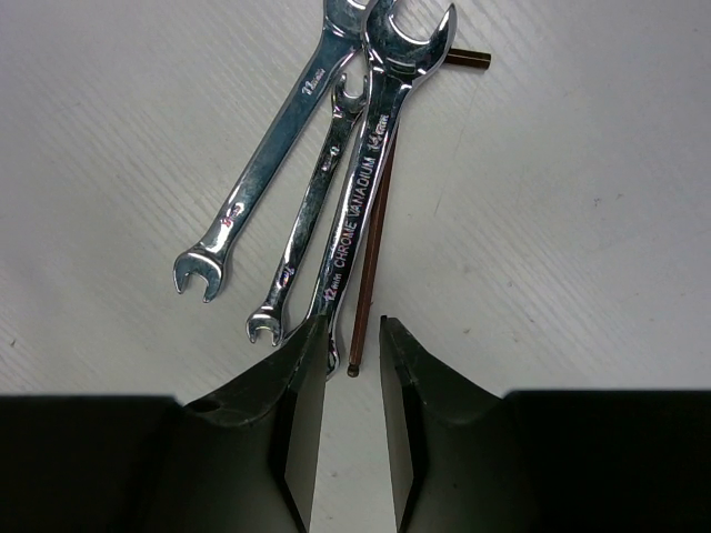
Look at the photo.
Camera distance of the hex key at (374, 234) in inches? 6.4 in
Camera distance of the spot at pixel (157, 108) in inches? 6.2 in
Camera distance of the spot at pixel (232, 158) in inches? 6.3 in
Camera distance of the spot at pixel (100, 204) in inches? 6.6 in
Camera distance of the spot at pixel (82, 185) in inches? 6.5 in
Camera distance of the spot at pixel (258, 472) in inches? 2.2 in
